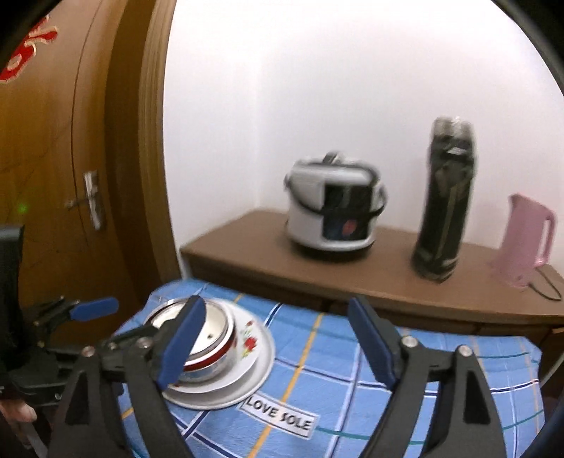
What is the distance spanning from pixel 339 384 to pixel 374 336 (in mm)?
216

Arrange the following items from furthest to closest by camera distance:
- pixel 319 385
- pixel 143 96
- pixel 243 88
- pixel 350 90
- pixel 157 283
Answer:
pixel 243 88, pixel 350 90, pixel 157 283, pixel 143 96, pixel 319 385

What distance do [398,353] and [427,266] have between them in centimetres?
40.5

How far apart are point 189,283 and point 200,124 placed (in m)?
0.40

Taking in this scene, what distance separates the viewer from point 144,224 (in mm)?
417

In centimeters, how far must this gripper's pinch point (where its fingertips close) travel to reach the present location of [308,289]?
27.7

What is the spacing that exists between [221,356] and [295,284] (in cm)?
22.8

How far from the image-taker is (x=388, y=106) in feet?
1.70

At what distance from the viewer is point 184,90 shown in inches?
15.56

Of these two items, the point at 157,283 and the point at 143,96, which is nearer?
the point at 143,96

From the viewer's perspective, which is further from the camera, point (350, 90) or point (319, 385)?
point (350, 90)

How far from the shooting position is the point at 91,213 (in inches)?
16.61

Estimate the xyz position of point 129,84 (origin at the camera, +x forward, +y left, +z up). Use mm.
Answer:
(301, 329, 352)

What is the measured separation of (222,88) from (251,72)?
0.20m

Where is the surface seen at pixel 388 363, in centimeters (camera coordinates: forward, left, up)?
(6.3, -4.3, -4.6)

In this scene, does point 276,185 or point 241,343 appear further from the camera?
point 276,185

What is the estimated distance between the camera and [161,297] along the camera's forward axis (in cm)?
39.6

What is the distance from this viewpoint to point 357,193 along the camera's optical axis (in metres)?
0.39

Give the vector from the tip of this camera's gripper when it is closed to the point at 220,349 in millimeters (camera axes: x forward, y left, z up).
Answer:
(69, 58, -76)

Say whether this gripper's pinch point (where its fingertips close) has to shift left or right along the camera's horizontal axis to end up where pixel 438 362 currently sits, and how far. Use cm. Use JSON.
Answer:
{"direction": "right", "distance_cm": 6.4}

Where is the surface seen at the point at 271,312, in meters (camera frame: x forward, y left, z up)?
(0.369, 0.006, -0.128)

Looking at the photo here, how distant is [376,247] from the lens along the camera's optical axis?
524 mm

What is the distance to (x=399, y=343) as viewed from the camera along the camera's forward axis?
2.74 inches

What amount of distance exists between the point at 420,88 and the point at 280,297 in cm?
76.2

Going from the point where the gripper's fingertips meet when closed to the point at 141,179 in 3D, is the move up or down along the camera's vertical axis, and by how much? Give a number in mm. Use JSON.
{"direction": "up", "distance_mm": 165}

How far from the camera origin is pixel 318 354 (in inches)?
11.04

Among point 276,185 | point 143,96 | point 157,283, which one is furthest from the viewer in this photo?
point 276,185
